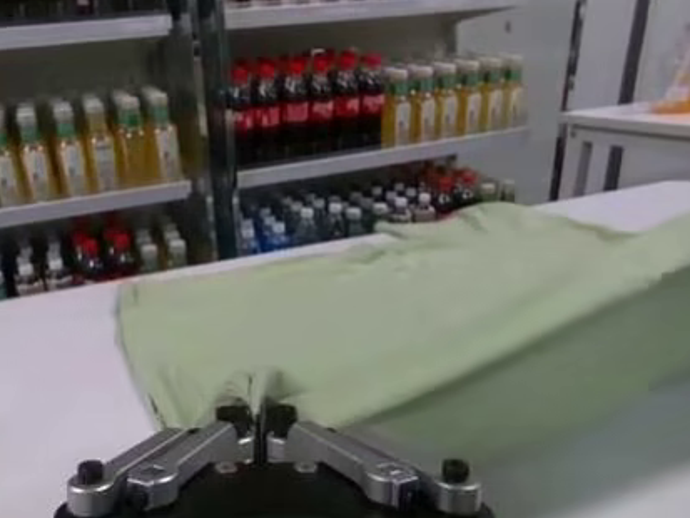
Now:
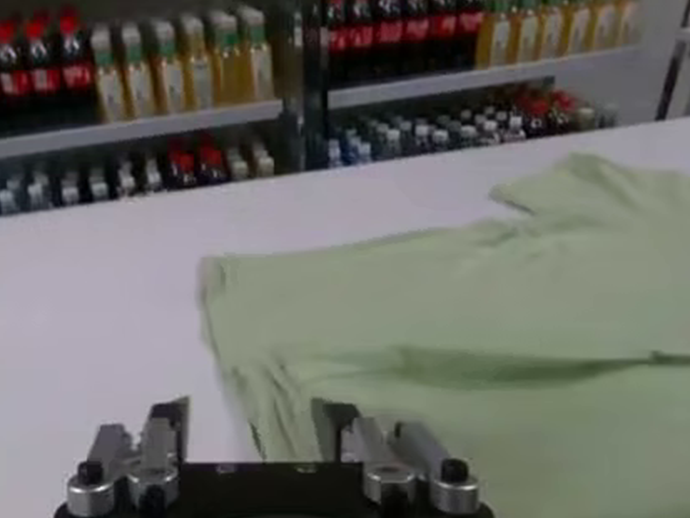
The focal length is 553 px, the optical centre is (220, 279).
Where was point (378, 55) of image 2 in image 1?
[286, 135]
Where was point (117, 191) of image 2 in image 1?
[15, 280]
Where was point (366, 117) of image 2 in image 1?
[280, 196]
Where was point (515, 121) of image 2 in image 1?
[424, 197]
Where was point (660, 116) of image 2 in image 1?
[554, 192]
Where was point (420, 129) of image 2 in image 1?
[333, 206]
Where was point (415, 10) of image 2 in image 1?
[319, 92]
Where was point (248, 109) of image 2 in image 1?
[155, 190]
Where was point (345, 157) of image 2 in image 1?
[259, 237]
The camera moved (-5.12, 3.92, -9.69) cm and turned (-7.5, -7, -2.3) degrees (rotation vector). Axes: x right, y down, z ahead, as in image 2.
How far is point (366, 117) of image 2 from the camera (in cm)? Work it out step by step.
Same point in image 1: (280, 196)
Lens distortion: small
Corrected for the turn = (280, 196) rotated by (7.5, 7, 2.3) degrees = (357, 121)
Disparity in x = 357 − 366 = -9 px, too small to triangulate
Depth by eye ≈ 159.1 cm
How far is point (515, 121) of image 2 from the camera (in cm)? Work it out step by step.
Same point in image 1: (424, 197)
Lens distortion: small
Corrected for the turn = (424, 197) rotated by (7.5, 7, 2.3) degrees = (517, 125)
Disparity in y = 125 − 121 = 4 px, too small to triangulate
Depth by eye ≈ 148.9 cm
